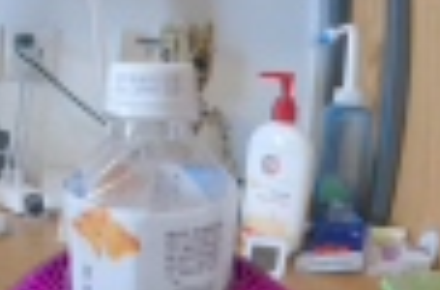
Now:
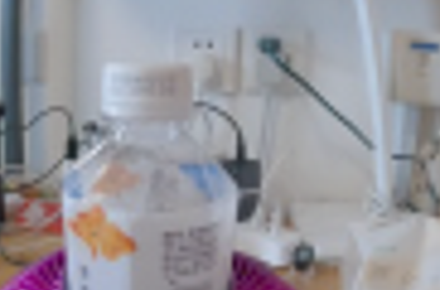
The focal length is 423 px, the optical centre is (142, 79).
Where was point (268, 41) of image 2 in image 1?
[23, 37]
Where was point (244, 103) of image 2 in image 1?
[4, 87]
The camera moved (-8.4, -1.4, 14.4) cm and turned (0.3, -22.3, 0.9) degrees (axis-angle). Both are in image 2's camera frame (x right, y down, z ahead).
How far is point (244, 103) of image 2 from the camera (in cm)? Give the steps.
Match in image 1: (4, 87)
Lens distortion: too large to triangulate
Depth ≈ 52.2 cm
